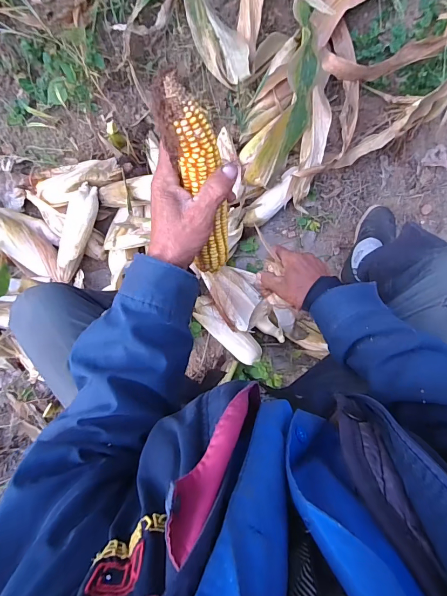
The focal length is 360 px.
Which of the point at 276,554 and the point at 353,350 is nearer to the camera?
the point at 276,554

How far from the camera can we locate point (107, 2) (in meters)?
0.83

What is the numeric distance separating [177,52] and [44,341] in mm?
849

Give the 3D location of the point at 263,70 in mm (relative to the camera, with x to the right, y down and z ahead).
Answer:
(96, -544, 853)

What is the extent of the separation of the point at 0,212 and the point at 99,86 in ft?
1.31

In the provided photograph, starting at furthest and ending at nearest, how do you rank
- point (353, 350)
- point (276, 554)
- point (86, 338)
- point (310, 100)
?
1. point (310, 100)
2. point (353, 350)
3. point (86, 338)
4. point (276, 554)

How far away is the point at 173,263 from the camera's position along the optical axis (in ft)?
1.20

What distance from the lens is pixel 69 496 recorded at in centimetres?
29.0

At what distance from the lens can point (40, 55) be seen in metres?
0.91

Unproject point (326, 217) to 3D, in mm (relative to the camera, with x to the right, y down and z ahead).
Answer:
(284, -220, 976)

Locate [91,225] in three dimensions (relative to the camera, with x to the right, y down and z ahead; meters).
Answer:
(-0.331, -0.181, 0.894)

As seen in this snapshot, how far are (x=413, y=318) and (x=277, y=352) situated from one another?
1.532ft

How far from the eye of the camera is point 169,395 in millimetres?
390

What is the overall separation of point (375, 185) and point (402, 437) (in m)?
0.89

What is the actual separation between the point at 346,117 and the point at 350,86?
7.6cm

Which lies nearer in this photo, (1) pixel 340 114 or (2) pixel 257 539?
(2) pixel 257 539

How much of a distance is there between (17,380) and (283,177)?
860 millimetres

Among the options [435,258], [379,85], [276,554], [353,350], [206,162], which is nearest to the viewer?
[276,554]

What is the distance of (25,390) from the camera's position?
910mm

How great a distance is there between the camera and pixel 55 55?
90.3cm

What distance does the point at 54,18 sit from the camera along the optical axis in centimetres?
86.8

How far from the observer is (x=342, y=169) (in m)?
0.96

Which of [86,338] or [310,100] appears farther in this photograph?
[310,100]
